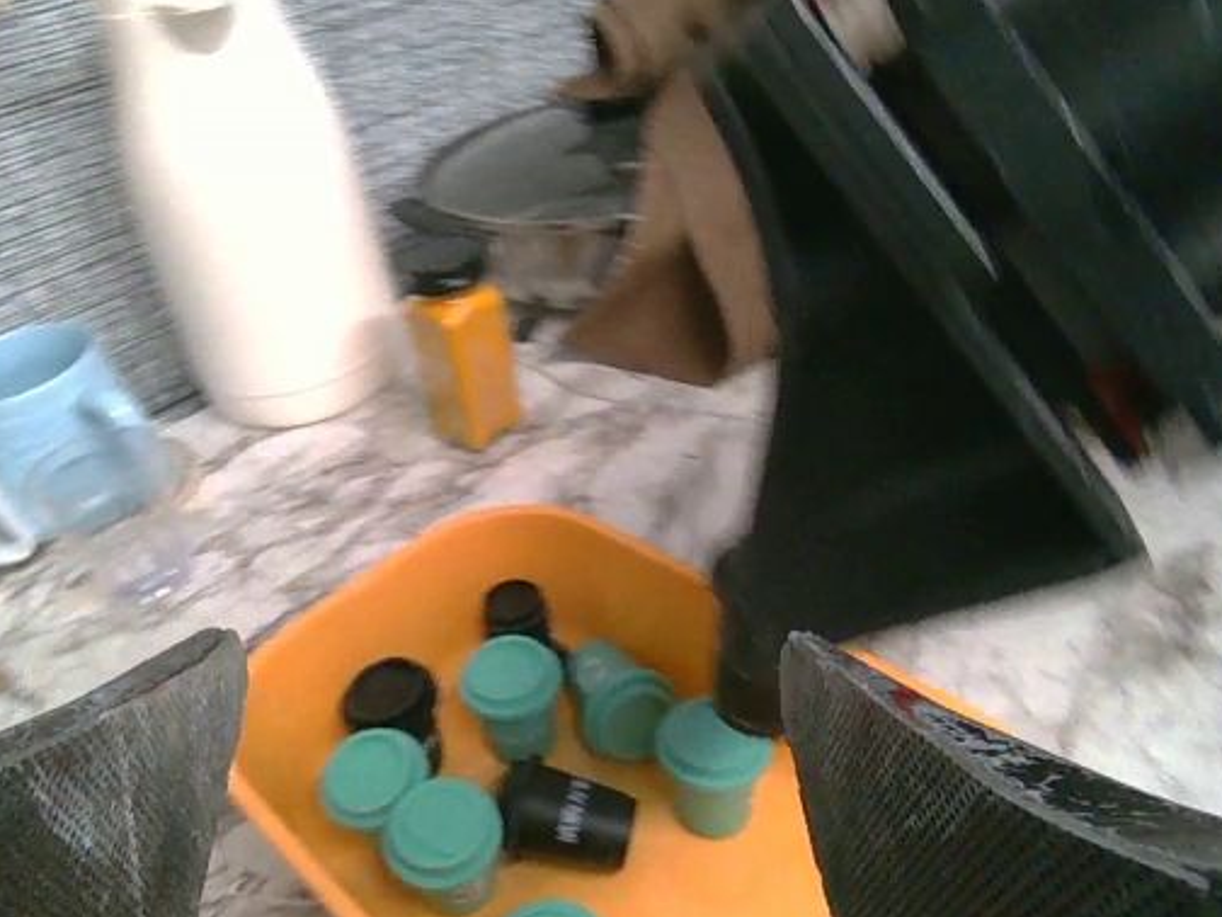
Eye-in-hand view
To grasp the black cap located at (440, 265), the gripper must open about 4.2 centimeters.
